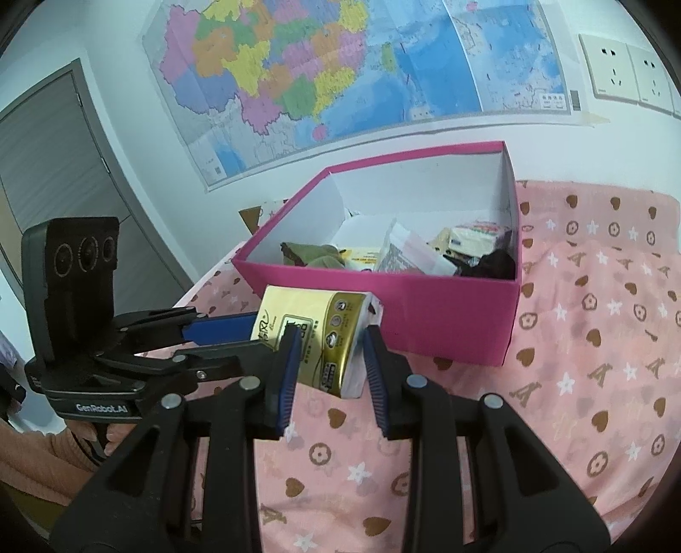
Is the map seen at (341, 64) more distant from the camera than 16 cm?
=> yep
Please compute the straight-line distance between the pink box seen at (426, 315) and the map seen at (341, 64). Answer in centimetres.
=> 35.0 cm
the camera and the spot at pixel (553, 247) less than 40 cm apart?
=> yep
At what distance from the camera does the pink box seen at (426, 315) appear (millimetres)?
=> 163 mm
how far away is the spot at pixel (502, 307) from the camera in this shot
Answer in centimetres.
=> 12.0 cm
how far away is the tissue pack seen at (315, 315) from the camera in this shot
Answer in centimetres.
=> 13.0 cm
